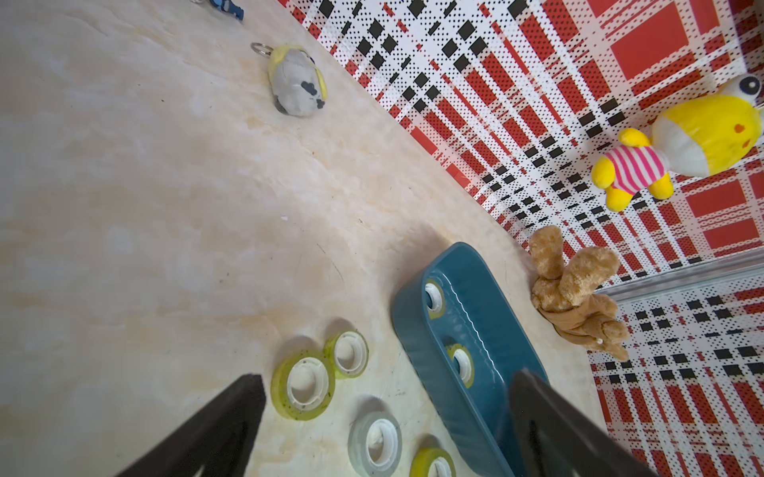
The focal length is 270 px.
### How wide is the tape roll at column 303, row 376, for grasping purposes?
0.050 metres.

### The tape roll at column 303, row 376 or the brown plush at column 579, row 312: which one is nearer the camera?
The tape roll.

